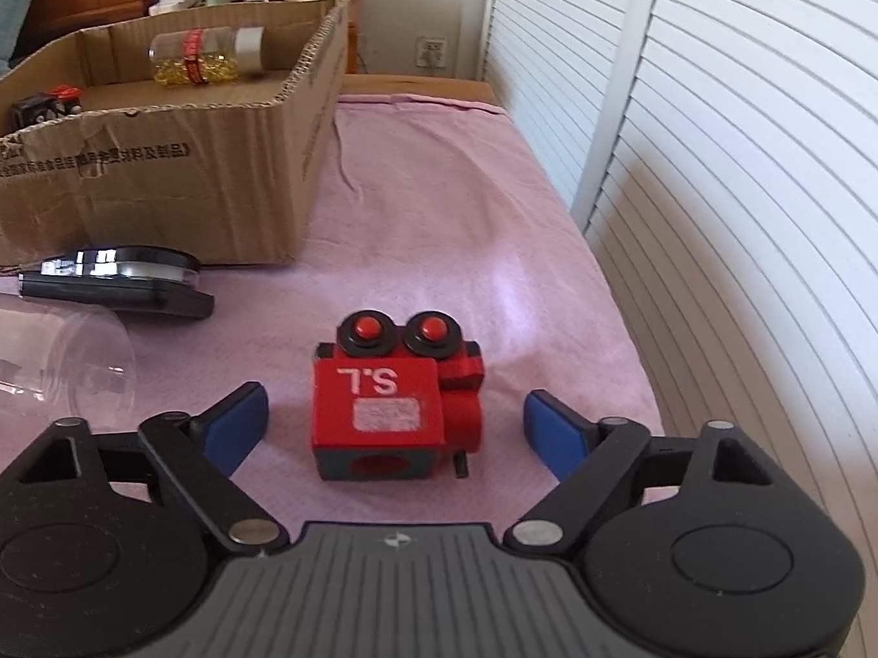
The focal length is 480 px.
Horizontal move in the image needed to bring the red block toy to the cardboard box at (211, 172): left.
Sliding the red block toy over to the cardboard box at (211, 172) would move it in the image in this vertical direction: up.
